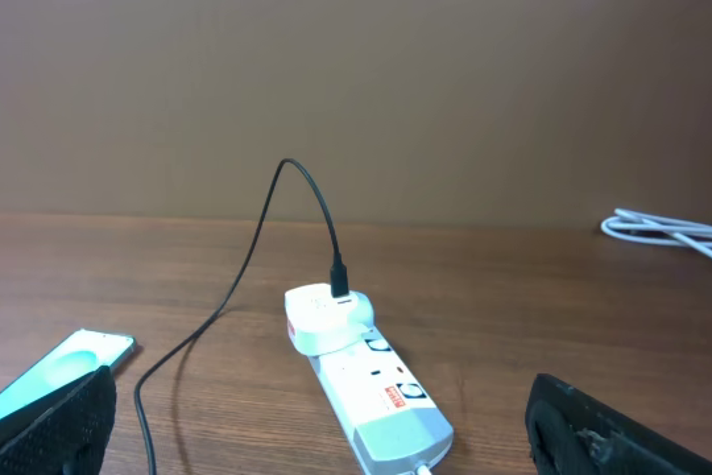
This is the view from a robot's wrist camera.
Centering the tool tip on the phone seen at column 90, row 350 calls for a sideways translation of 21 cm left.
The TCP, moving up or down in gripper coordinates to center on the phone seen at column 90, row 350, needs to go 18 cm down.
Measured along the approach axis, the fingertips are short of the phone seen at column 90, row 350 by 23 cm.
